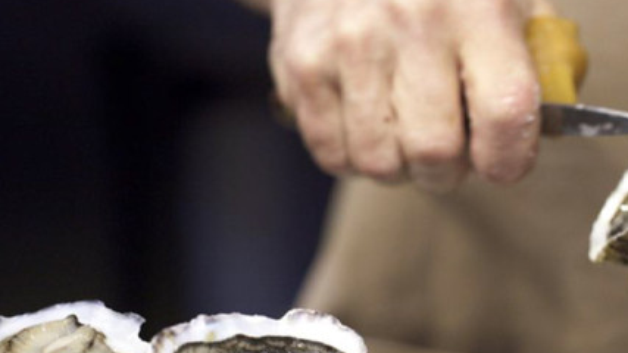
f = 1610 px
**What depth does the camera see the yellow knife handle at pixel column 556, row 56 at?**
62.9 cm

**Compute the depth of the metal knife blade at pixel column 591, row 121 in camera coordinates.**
61.3 cm

